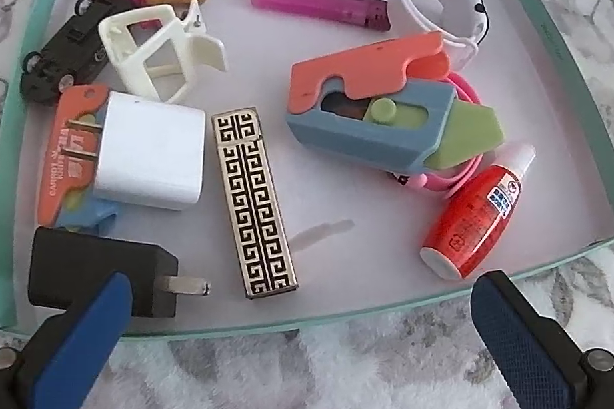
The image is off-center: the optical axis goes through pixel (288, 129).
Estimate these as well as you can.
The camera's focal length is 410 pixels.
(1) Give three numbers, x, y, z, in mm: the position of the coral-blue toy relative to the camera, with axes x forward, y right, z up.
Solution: (158, 32, 19)
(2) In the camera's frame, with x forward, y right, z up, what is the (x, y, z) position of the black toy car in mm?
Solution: (184, -121, 49)
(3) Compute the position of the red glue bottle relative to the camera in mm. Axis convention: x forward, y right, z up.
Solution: (155, 72, -26)
